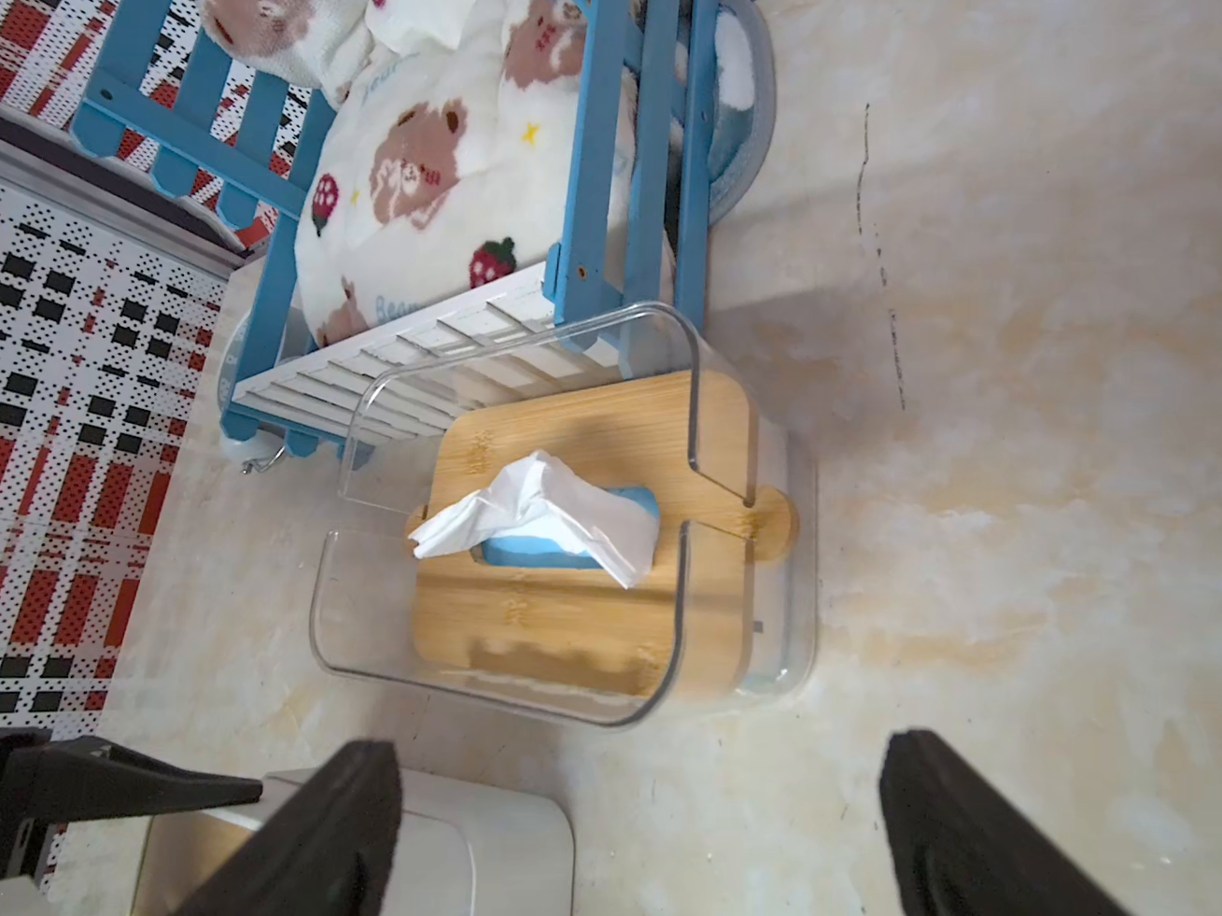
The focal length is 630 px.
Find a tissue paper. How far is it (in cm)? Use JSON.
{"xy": [541, 500], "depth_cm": 21.7}
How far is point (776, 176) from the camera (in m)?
0.323
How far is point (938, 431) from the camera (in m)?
0.243
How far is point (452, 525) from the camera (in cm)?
24.0
